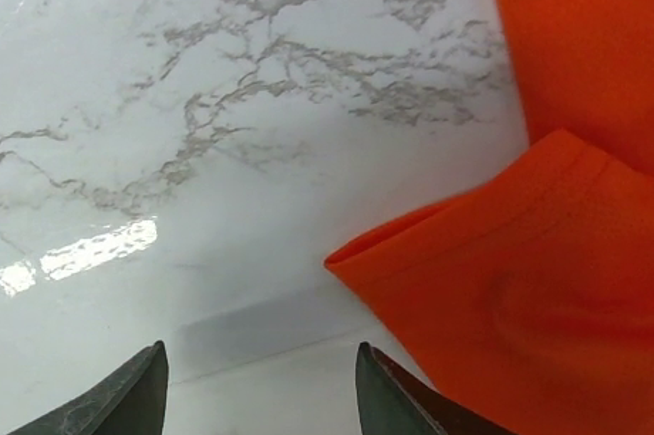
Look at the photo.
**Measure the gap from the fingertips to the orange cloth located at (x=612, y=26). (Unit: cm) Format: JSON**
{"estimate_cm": 11.4}

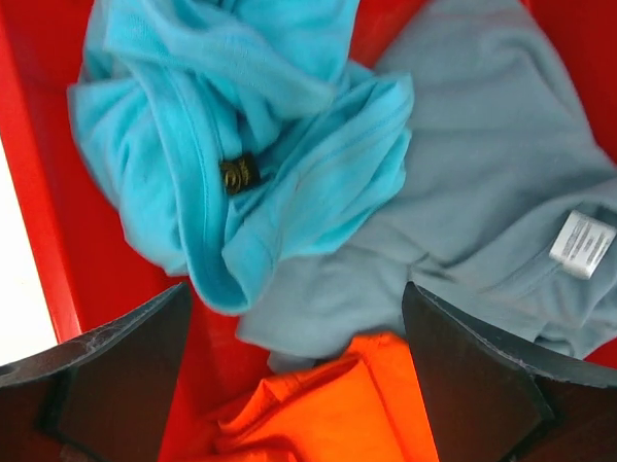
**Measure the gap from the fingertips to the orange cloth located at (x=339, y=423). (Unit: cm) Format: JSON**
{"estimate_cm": 11.2}

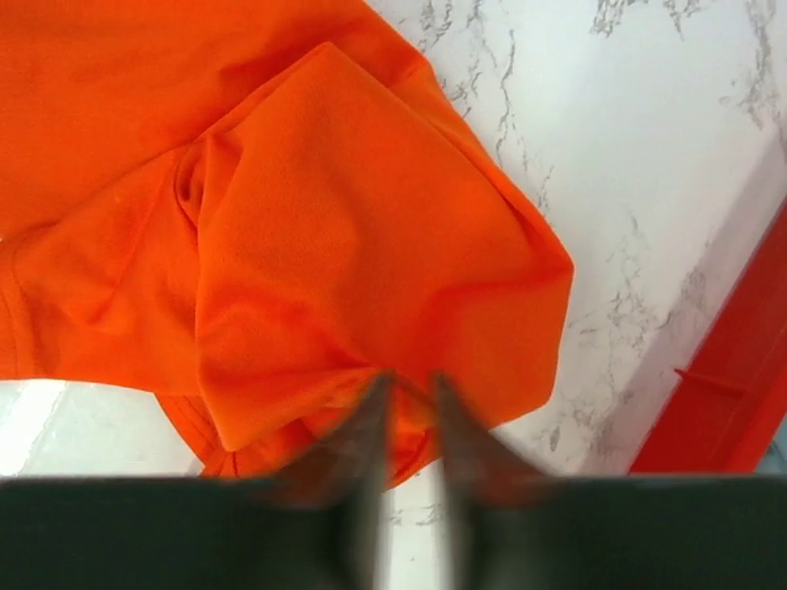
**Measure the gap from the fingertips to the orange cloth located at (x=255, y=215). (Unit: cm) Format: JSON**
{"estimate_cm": 8.9}

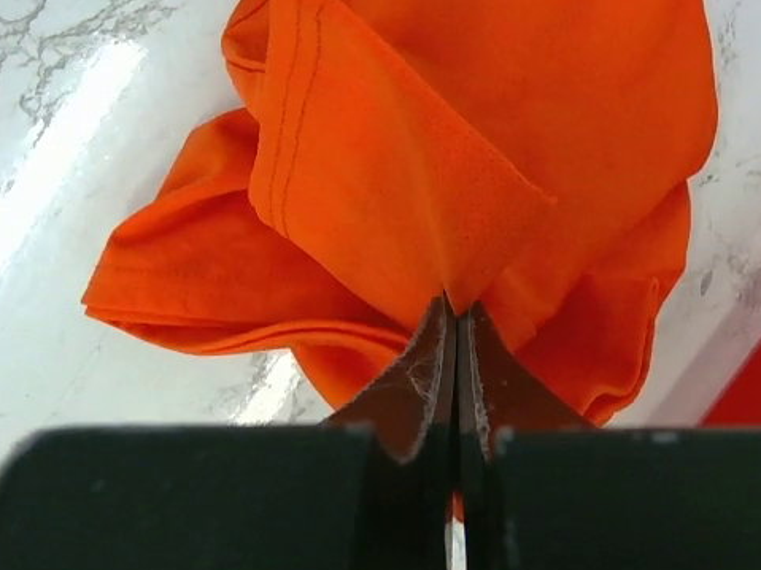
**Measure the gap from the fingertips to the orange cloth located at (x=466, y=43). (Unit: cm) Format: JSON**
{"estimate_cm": 16.6}

